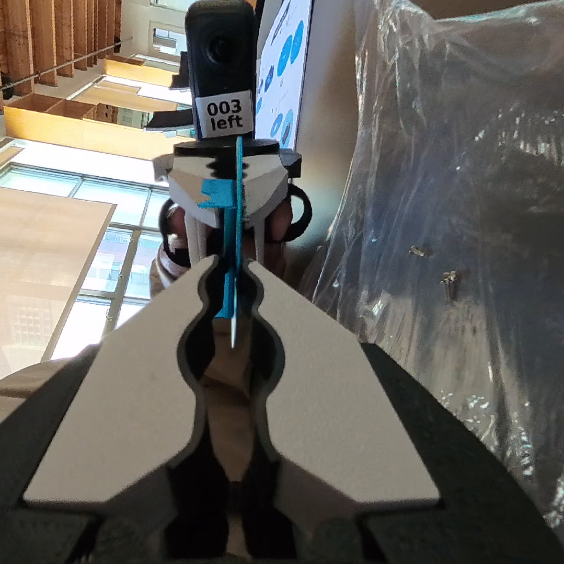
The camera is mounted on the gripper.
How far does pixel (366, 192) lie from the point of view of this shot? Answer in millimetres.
Pixel (366, 192) sits 217 millimetres from the camera.

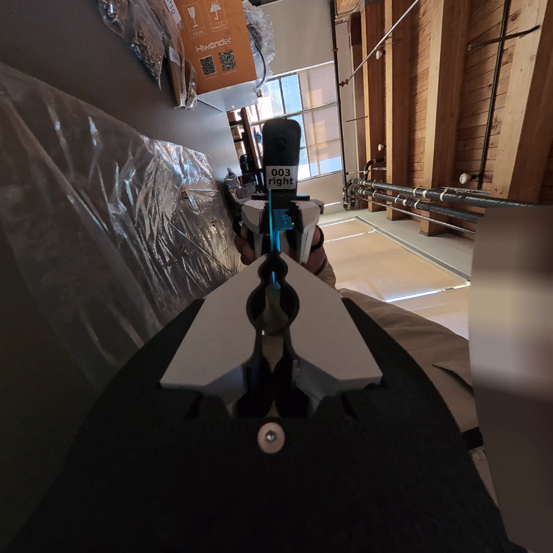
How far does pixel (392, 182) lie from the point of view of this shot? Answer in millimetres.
Pixel (392, 182) sits 4471 millimetres from the camera.

